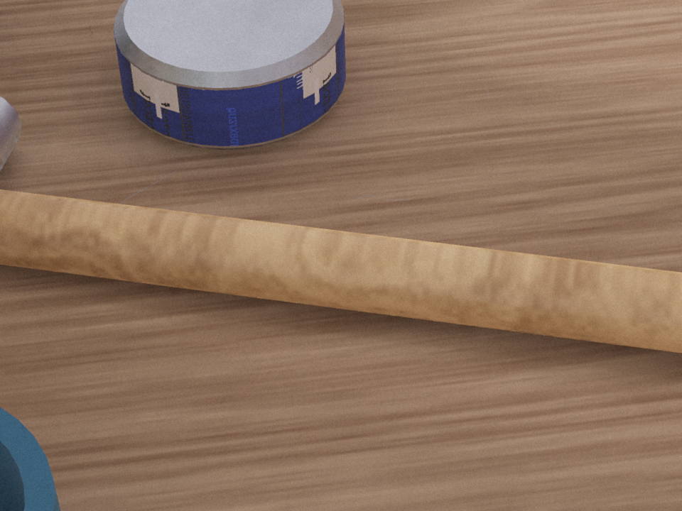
Question: Find the real distance, not the image one, between the can @ (x=230, y=67) and the spot at pixel (x=352, y=287). Report lengths in inches. Digits only.
Answer: 4.1

Question: Estimate the camera's range to the can @ (x=230, y=67). Report lengths in inches. Digits only.
Answer: 22.0

Question: The spot at pixel (x=334, y=169) and the spot at pixel (x=60, y=492): which is further from the camera?
Answer: spot at pixel (x=334, y=169)

Question: How far are the spot at pixel (x=502, y=316) and the spot at pixel (x=347, y=186) from each other, in inches? Digits only.
Answer: 3.7

Question: Range to the spot at pixel (x=513, y=89), in inches? Digits only.
Answer: 23.7

